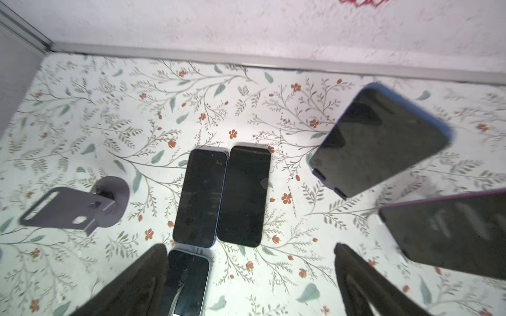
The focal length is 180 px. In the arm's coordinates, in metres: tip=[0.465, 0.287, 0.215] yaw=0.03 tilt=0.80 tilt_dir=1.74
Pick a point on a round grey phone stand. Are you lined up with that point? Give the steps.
Round grey phone stand: at (72, 208)
Going straight down, the gripper lands at: (267, 228)
Error right in the picture ~ -0.264 m
Error up in the picture ~ 0.028 m
Picture right, in the arm's axes = (cos(yaw), sin(yaw)) = (cos(0.03), sin(0.03)) = (1.000, 0.030)
Picture up, in the arm's axes = (-sin(yaw), cos(yaw)) = (-0.030, 1.000)
Move = error right * picture right + error up * picture up = -0.264 * (1.000, 0.030) + 0.028 * (-0.030, 1.000) = (-0.265, 0.020) m
Goal = tip + move = (0.465, 0.287) + (-0.265, 0.020) = (0.200, 0.307) m
Distance to move = sqrt((-0.265)**2 + 0.020**2) = 0.266 m
Lined up (within 0.02 m)? 0.266 >= 0.02, so no
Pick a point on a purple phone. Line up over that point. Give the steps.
Purple phone: at (448, 232)
Going straight down, the gripper lands at: (267, 228)
Error right in the picture ~ 0.186 m
Error up in the picture ~ 0.002 m
Picture right, in the arm's axes = (cos(yaw), sin(yaw)) = (cos(0.03), sin(0.03)) = (1.000, 0.030)
Picture up, in the arm's axes = (-sin(yaw), cos(yaw)) = (-0.030, 1.000)
Move = error right * picture right + error up * picture up = 0.186 * (1.000, 0.030) + 0.002 * (-0.030, 1.000) = (0.186, 0.008) m
Goal = tip + move = (0.465, 0.287) + (0.186, 0.008) = (0.651, 0.295) m
Distance to move = sqrt(0.186**2 + 0.008**2) = 0.186 m
Already lined up (within 0.02 m)? 0.186 >= 0.02, so no
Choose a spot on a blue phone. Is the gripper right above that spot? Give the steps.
Blue phone: at (383, 135)
Going straight down, the gripper lands at: (267, 228)
Error right in the picture ~ 0.109 m
Error up in the picture ~ 0.079 m
Picture right, in the arm's axes = (cos(yaw), sin(yaw)) = (cos(0.03), sin(0.03)) = (1.000, 0.030)
Picture up, in the arm's axes = (-sin(yaw), cos(yaw)) = (-0.030, 1.000)
Move = error right * picture right + error up * picture up = 0.109 * (1.000, 0.030) + 0.079 * (-0.030, 1.000) = (0.107, 0.082) m
Goal = tip + move = (0.465, 0.287) + (0.107, 0.082) = (0.572, 0.369) m
Distance to move = sqrt(0.107**2 + 0.082**2) = 0.135 m
Lined up (within 0.02 m)? 0.135 >= 0.02, so no
